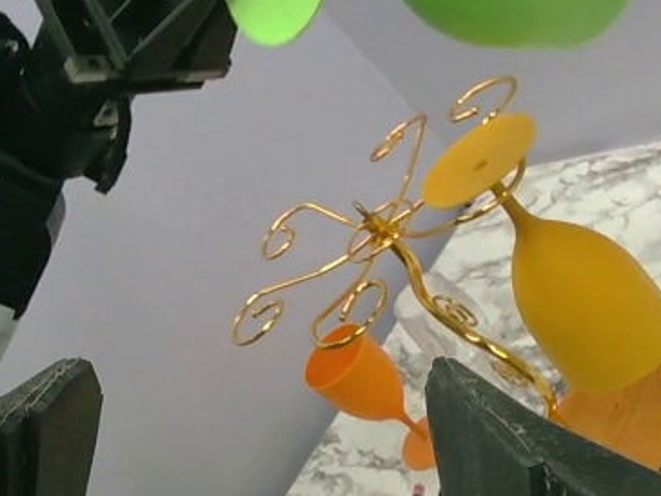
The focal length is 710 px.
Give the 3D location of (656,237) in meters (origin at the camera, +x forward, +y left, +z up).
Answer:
(0.777, -0.346, 0.011)

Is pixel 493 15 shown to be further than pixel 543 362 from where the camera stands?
No

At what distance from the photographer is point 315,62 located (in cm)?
101.9

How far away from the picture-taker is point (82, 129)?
368 mm

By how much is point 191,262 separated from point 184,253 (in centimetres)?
1.5

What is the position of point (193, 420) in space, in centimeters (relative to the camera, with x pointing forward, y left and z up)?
(89.7, 17.7, -22.2)

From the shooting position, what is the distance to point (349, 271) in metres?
1.034

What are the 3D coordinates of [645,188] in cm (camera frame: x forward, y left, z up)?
(84.5, -36.2, 6.8)

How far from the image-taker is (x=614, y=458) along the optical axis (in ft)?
0.299

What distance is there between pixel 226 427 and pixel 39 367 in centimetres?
25.5

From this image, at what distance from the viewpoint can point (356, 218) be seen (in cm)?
104.3

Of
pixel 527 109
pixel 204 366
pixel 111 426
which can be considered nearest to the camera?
pixel 111 426

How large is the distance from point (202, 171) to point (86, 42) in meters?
0.613

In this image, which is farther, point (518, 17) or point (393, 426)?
point (393, 426)

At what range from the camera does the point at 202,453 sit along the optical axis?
0.903 metres

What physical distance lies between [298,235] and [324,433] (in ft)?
0.926

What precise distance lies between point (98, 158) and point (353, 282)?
66.3 cm

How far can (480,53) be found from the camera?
0.938m

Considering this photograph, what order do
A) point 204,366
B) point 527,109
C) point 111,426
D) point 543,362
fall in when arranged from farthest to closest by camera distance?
point 527,109
point 204,366
point 111,426
point 543,362

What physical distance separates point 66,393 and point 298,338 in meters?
0.868

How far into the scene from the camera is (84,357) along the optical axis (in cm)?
82.7

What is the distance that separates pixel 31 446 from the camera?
0.106 metres

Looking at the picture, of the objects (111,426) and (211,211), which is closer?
(111,426)
